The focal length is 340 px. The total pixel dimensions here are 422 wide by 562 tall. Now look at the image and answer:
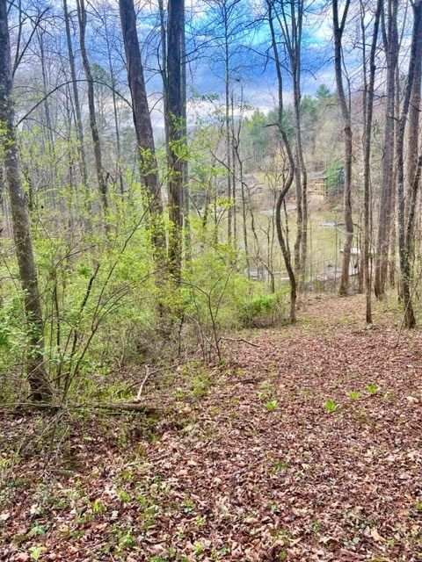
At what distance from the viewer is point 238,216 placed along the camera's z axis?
851 inches

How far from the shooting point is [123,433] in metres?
3.53

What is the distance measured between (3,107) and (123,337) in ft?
11.1

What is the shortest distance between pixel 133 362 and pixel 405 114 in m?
6.33

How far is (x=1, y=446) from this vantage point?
3139 millimetres

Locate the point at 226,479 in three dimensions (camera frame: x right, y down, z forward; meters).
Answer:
(0.13, 1.67, 2.86)

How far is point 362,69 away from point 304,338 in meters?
7.78

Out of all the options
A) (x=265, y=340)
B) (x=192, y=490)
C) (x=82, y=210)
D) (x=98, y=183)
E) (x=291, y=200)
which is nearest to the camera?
(x=192, y=490)

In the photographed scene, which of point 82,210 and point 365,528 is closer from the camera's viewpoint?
point 365,528

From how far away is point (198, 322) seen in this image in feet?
19.0

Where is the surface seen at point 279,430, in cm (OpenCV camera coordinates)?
(71, 157, 357)

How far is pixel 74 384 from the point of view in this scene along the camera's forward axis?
3891 mm

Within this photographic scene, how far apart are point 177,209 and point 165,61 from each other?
3948mm

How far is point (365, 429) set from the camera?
3541 millimetres

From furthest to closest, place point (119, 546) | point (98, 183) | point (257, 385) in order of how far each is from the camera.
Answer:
point (98, 183) > point (257, 385) > point (119, 546)

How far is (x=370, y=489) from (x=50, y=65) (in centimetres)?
1774

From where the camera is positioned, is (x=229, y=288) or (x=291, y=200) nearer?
(x=229, y=288)

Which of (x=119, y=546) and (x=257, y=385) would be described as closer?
(x=119, y=546)

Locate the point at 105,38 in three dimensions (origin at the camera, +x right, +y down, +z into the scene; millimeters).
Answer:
(-3760, -8627, 12086)

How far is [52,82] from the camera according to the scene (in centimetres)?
1587

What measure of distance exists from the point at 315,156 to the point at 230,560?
2600cm

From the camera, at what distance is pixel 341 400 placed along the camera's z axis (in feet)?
13.6

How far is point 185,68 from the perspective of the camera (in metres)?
10.0
